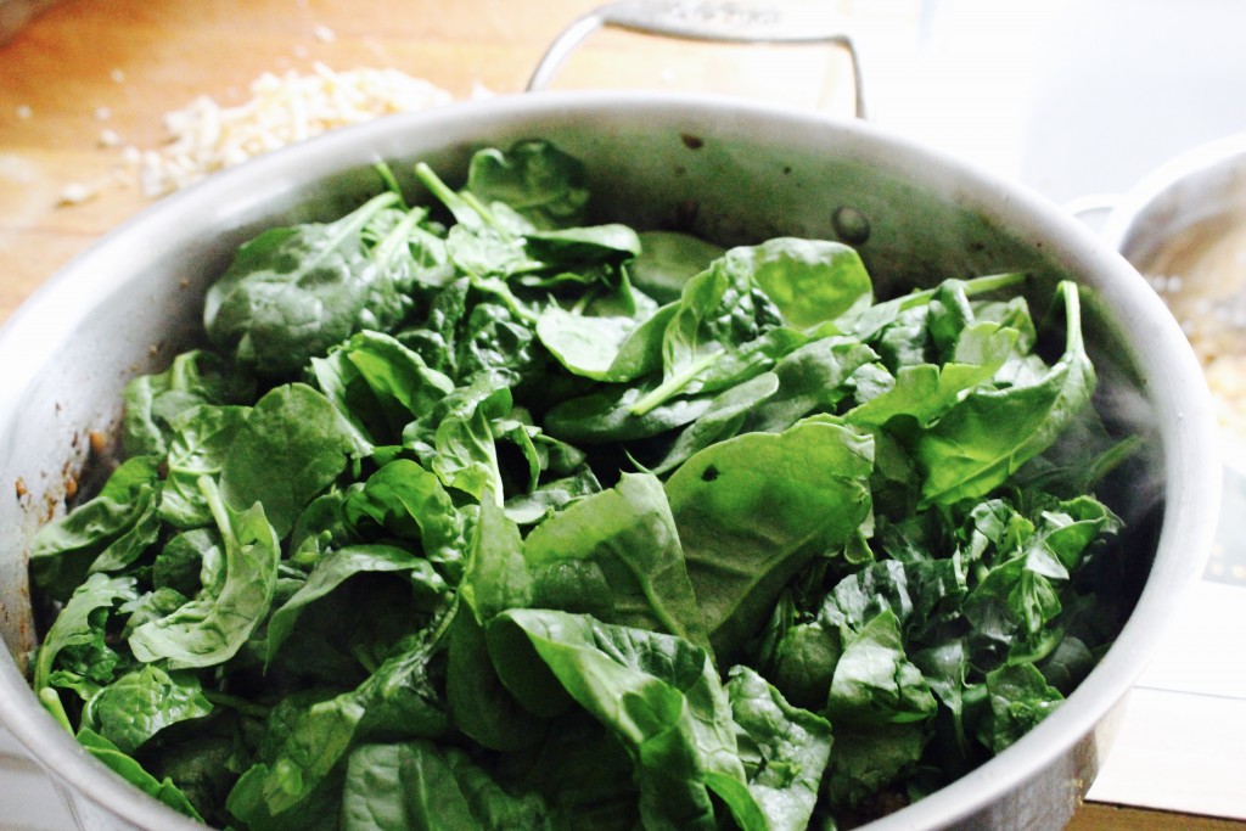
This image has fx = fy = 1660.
To grasp the spinach stem @ (672, 385), what opening width is needed? Report lengths in centimetres. Reply in plain English.
My estimate is 0.5 cm.

Quick one: depth of the spinach stem @ (672, 385)? Report lengths in centimetres. Reply in plain English.
42.6 cm or so.

Estimate the actual length of the spinach stem @ (672, 385). Report lengths in centimetres. Reply in plain English.
Roughly 2.7 cm at its longest.

